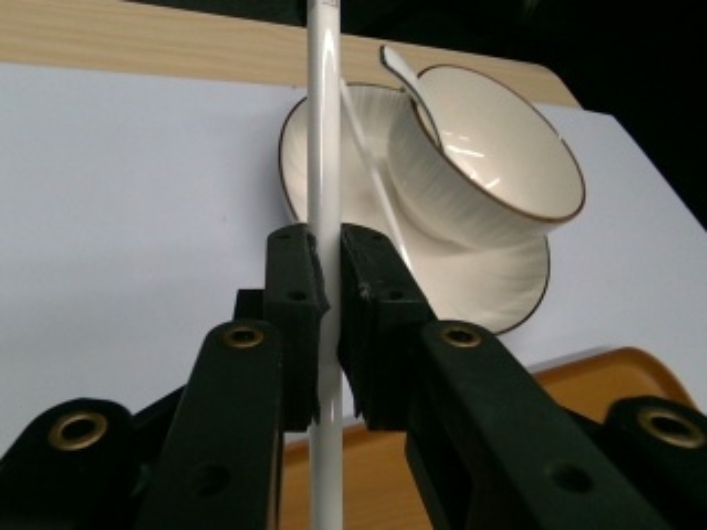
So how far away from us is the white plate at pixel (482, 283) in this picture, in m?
0.290 m

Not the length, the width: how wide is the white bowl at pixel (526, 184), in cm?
10.1 cm

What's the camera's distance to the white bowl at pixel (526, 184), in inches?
11.5 in

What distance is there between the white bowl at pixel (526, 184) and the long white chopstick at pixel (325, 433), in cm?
25.4 cm

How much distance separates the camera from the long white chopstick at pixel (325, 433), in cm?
9.3 cm

